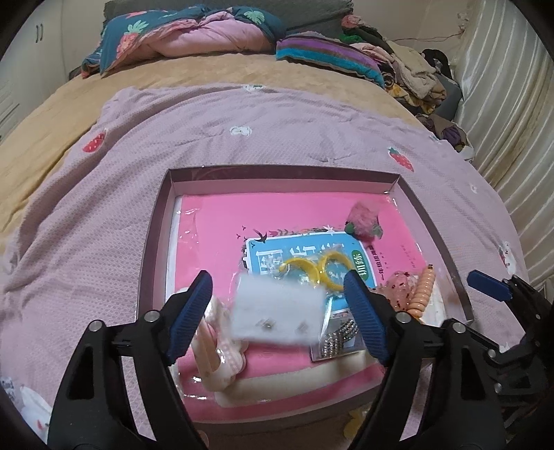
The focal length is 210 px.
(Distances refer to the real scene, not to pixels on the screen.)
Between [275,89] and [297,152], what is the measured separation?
0.254 metres

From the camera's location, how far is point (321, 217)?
0.236 meters

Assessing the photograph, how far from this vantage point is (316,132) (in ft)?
1.147

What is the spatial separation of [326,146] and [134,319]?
1.116ft

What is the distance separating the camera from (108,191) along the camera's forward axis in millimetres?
190

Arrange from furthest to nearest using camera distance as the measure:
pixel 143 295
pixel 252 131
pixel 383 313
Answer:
1. pixel 252 131
2. pixel 143 295
3. pixel 383 313

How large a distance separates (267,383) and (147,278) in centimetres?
12.0

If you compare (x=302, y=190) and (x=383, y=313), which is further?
(x=302, y=190)

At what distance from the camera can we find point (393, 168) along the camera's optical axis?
33.2cm

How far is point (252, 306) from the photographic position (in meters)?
0.136

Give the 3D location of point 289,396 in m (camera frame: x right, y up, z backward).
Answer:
(0.010, -0.133, -0.120)

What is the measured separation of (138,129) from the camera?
0.908 feet

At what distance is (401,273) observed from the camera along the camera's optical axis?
0.581ft

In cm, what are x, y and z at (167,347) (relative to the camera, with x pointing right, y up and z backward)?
(-3.8, -4.5, -5.8)

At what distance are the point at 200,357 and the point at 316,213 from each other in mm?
185

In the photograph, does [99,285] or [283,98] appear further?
[283,98]

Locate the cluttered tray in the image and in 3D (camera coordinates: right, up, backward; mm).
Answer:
[157, 242], at (-101, -19, -162)

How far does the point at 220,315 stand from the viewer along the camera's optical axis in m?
0.129
